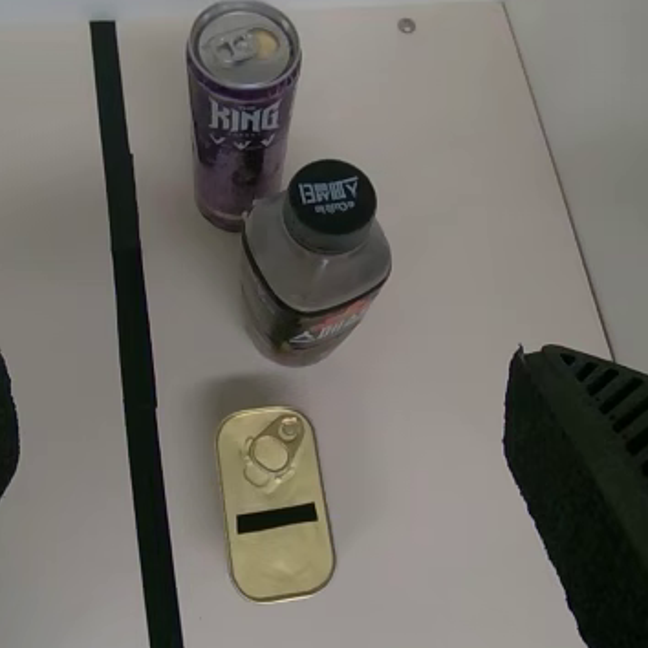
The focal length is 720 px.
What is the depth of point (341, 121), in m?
0.522
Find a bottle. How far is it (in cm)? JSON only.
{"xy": [315, 268], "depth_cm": 33.1}
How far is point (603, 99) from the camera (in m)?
0.470
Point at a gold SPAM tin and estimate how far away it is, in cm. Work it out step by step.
Location: (277, 506)
Opposite edges: (257, 409), (288, 599)
Apparent span = √((288 - 257)² + (599 - 409)²) = 193 px
Real span ≈ 10.0 cm
Depth = focal length · real span / apparent span = 720 · 10.0 / 193 = 37.3 cm
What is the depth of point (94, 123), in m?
0.497
